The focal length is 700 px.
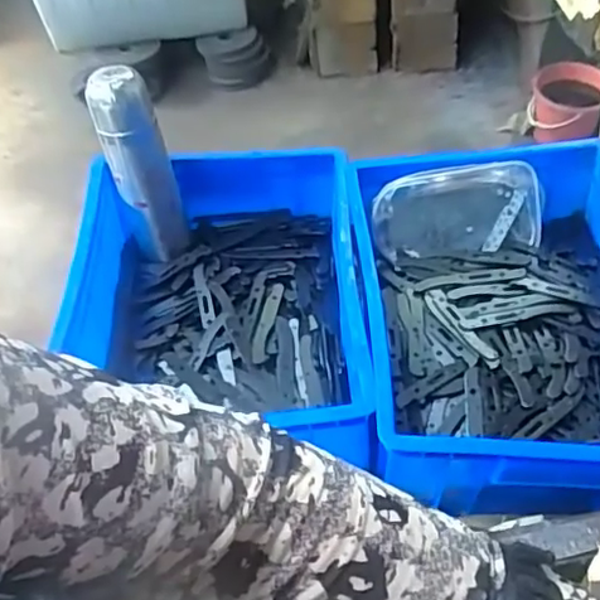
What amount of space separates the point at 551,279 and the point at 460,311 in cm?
11.3

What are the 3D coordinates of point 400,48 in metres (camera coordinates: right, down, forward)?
(0.334, -0.831, 2.329)

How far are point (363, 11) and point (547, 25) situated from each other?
56.9 cm

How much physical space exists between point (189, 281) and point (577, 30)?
67.67 inches

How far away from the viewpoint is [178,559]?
26.5cm

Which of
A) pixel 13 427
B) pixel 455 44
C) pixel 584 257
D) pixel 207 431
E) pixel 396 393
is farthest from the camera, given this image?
pixel 455 44

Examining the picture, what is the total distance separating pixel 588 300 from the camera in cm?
73.5

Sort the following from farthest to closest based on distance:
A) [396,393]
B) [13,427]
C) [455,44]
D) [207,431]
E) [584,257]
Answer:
[455,44], [584,257], [396,393], [207,431], [13,427]

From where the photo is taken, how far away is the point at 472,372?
0.687 meters

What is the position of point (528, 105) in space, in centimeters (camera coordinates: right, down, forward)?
(67.8, -57.6, 205.6)

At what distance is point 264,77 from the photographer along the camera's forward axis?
2351 mm

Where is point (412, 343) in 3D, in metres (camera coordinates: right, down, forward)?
(0.120, 0.046, 0.731)

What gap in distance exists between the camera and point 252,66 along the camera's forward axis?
229.8 cm

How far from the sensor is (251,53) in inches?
90.44

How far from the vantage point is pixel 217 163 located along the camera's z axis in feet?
2.840

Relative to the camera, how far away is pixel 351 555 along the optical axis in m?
0.290

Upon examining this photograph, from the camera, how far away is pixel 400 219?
2.748 ft

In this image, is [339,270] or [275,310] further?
[275,310]

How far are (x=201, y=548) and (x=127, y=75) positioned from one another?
58.0 cm

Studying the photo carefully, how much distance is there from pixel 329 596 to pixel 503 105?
6.871 ft

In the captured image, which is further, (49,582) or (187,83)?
(187,83)
